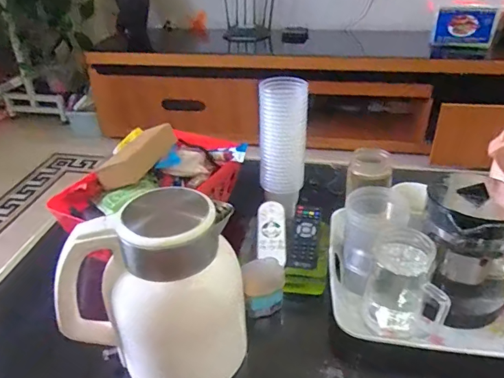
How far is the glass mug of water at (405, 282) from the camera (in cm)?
56.3
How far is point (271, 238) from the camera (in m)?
0.700
